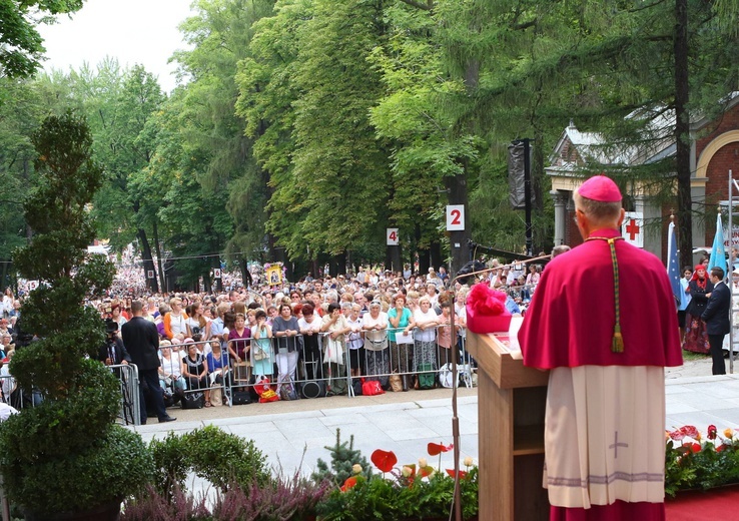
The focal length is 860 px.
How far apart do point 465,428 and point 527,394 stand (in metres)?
5.24

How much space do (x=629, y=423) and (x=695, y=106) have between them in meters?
16.3

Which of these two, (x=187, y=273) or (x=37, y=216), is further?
(x=187, y=273)

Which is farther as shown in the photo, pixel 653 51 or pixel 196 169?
pixel 196 169

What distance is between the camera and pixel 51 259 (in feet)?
18.5

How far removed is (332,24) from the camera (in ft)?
113

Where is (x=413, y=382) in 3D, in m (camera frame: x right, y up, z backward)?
(0.77, -2.14, -15.14)

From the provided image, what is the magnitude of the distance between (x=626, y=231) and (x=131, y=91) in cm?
4877

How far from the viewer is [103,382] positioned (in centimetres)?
578

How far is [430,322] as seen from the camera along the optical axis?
1511cm

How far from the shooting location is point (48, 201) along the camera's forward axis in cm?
568

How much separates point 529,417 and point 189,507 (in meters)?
2.38

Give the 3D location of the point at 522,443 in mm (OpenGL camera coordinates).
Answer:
(875, -1047, -4930)

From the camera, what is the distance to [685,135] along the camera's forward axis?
19.6 metres

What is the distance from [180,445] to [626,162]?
18.1 metres

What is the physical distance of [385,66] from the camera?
31.5 metres

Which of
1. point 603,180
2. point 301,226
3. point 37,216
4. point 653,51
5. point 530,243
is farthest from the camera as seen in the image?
point 301,226

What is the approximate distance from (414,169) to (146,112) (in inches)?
1351

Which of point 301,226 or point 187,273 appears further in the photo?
point 187,273

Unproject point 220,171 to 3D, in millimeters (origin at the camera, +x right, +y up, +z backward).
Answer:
(-8239, 4910, -47688)

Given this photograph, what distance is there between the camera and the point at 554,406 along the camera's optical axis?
4547mm

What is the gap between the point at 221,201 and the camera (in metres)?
52.4

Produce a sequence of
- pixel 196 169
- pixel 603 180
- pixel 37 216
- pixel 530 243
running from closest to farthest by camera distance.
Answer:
1. pixel 603 180
2. pixel 37 216
3. pixel 530 243
4. pixel 196 169
